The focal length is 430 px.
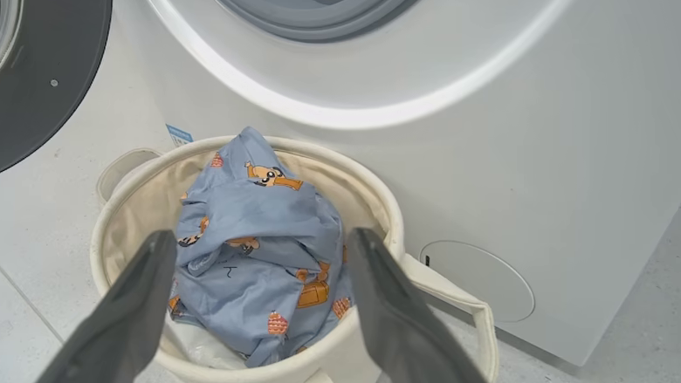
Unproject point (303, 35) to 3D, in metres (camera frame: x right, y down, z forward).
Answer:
(-0.035, -0.148, 0.403)

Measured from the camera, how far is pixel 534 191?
0.35 meters

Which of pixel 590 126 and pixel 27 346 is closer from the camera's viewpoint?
pixel 590 126

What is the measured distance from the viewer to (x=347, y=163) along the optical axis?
43.5 cm

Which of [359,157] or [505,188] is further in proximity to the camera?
[359,157]

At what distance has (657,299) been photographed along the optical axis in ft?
1.76

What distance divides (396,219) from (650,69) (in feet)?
0.60

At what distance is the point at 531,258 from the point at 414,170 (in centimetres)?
12.1

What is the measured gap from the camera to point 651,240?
1.059 feet

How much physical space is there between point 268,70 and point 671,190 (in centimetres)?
35.4

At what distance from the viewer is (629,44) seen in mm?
252

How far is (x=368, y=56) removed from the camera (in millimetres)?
381

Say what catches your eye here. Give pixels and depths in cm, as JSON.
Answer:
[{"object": "clothes", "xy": [257, 249], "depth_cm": 37.7}]

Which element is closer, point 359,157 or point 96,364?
point 96,364

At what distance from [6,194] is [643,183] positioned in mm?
1093

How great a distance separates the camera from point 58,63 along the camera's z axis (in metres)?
0.43

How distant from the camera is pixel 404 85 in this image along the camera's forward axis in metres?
0.38

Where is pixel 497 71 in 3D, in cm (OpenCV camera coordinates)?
(10.2, -7.9, 30.3)
